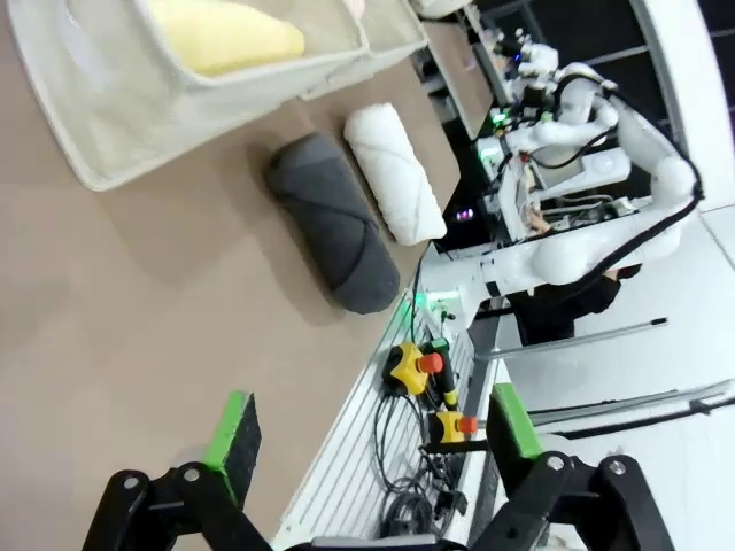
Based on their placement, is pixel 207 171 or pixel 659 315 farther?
pixel 659 315

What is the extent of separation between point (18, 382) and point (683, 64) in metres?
4.38

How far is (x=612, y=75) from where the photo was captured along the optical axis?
320.4 centimetres

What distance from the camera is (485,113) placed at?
2.15 metres

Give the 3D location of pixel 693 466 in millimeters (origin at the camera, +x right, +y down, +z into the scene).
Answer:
(1700, 962, 1541)

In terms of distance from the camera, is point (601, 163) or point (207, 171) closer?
point (207, 171)

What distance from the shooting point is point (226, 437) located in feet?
0.36

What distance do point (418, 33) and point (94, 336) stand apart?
2.181ft

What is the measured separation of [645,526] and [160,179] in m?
0.36

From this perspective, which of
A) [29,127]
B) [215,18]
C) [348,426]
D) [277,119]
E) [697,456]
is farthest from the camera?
[697,456]

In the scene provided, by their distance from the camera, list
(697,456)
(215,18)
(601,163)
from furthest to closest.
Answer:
(601,163), (697,456), (215,18)

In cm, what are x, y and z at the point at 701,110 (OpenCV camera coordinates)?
(309.1, -159.3, 272.5)

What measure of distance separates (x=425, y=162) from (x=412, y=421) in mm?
548

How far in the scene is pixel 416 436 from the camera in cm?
86.3

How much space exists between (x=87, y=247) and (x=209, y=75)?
176 mm

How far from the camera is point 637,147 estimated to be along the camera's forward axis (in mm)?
786

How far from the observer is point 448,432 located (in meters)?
0.90

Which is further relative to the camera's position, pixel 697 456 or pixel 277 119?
pixel 697 456

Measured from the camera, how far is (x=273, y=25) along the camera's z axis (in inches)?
13.73

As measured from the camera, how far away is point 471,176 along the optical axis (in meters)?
1.83

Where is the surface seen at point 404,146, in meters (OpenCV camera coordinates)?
(0.052, -0.190, 0.561)

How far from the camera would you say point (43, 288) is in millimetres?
212

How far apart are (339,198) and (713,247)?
3787 mm
